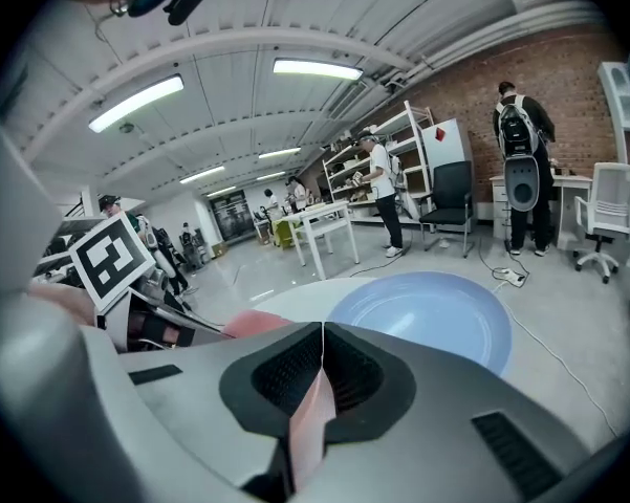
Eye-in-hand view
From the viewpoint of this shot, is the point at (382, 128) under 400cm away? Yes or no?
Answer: Yes.
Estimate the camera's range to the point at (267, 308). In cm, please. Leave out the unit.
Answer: 38.6
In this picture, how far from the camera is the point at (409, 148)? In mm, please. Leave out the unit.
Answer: 2049
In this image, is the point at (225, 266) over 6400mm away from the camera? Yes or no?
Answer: No.
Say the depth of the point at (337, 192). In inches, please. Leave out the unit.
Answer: 172.1
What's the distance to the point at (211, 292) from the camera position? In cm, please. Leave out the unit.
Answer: 235.6
